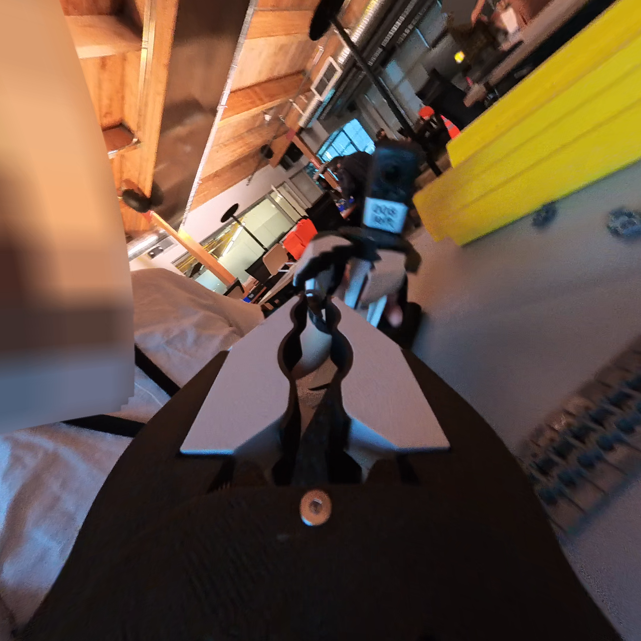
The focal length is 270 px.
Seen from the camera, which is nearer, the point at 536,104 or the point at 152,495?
the point at 152,495

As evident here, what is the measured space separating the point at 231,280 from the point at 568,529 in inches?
202.60

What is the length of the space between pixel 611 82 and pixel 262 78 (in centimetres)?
610.6

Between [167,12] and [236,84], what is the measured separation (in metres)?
2.160

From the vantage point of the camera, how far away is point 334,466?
0.735ft

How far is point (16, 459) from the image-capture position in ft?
0.750

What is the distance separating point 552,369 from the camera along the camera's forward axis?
0.173 m

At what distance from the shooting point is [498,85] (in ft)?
3.697

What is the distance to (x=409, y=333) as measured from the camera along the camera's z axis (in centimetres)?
30.8

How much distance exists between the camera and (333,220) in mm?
2552

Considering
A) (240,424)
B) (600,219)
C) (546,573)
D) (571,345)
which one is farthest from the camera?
(600,219)

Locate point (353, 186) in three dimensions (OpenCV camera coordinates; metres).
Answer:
(0.344, -1.401, 2.817)

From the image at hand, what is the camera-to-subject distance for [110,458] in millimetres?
257

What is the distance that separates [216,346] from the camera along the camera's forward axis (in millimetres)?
368

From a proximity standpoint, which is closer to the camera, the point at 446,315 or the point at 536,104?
the point at 446,315

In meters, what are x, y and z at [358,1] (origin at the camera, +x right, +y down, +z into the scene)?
(0.649, -5.519, 4.648)

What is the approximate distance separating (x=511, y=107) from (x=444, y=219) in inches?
8.66
